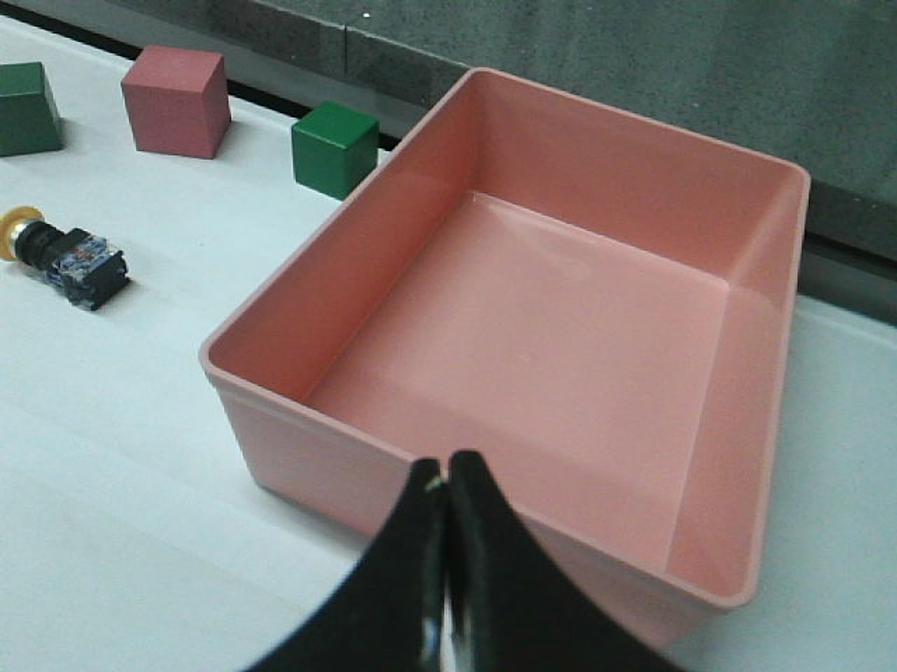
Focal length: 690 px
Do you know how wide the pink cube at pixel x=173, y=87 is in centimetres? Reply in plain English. My estimate is 8.1 centimetres.
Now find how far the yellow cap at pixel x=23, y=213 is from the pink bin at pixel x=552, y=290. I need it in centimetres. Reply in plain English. Around 35.0 centimetres.
